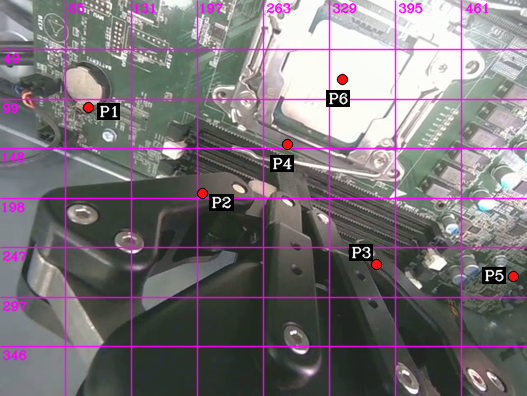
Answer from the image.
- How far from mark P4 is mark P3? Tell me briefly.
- I get 8.0 centimeters.
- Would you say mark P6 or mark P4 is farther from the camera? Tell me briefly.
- That would be mark P4.
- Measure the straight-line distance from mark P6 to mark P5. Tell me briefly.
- Just about 15.9 centimeters.
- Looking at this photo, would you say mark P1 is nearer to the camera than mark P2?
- no
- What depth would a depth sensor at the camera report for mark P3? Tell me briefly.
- Approximately 11.1 centimeters.
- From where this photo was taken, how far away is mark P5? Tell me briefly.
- Mark P5 sits about 19.1 centimeters away.
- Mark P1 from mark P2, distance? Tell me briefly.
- Estimated: 11.1 centimeters.
